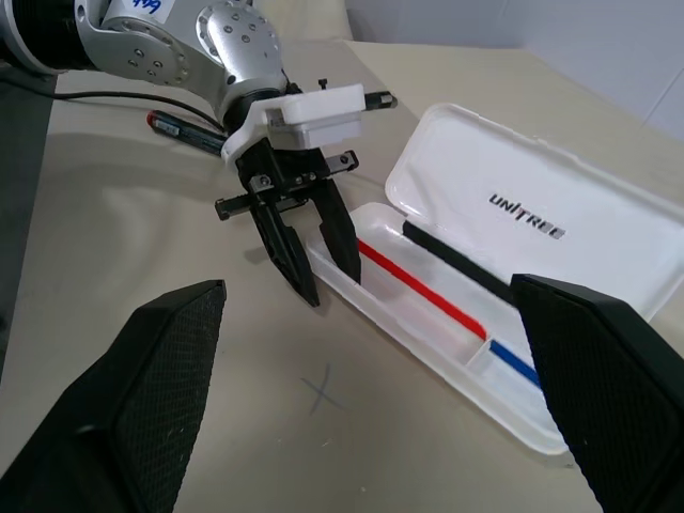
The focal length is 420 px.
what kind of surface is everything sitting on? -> A plain beige tabletop
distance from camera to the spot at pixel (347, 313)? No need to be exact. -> ~28 cm
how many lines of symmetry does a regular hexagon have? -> A regular hexagon has six lines of symmetry.
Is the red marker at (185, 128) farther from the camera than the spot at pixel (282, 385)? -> yes
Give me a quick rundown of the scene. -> A silver robot arm with a black two-finger gripper reaches in from the upper left, with its fingers at the edge of an open white case. The case has red, black and blue strips in it, and a dark marker-like object lies on the table behind the arm. Two black gripper jaws frame the view at the lower left and right.
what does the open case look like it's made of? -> White plastic
